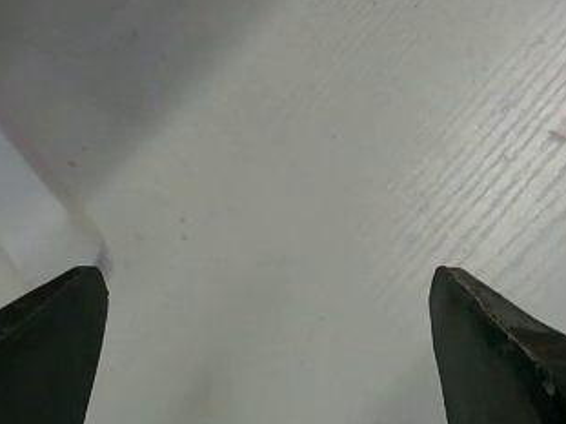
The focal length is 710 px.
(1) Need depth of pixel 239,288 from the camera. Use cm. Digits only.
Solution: 27.0
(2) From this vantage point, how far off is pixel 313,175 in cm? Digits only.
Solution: 27.2
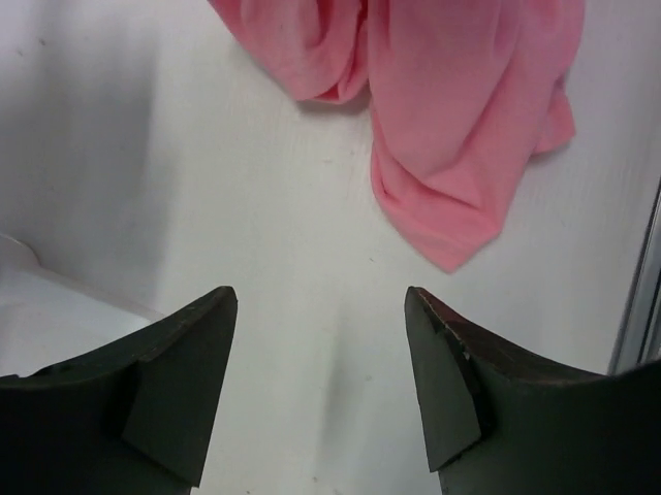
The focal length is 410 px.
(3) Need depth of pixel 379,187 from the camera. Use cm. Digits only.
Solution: 27.6
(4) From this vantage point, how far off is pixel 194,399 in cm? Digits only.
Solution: 10.9
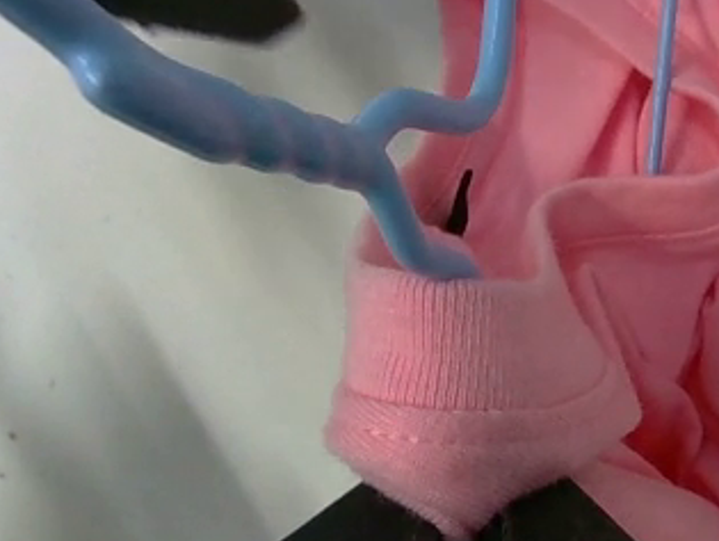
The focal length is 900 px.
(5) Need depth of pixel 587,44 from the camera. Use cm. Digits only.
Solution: 21.9
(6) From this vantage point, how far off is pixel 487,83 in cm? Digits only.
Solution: 17.8
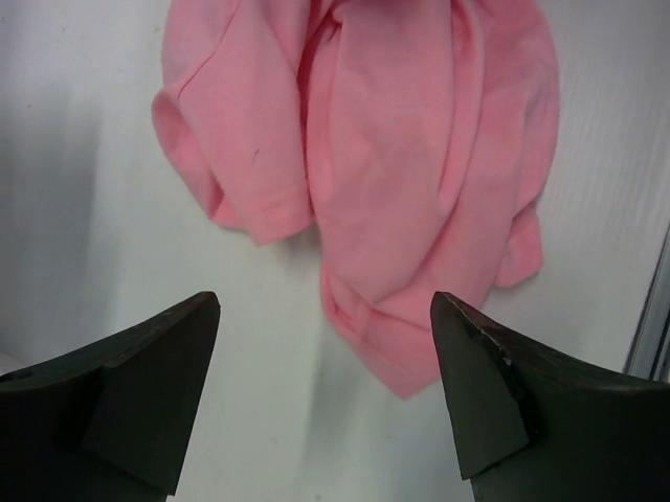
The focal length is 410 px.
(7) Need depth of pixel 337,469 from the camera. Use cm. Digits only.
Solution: 26.6
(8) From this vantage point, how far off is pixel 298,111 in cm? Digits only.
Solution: 22.3
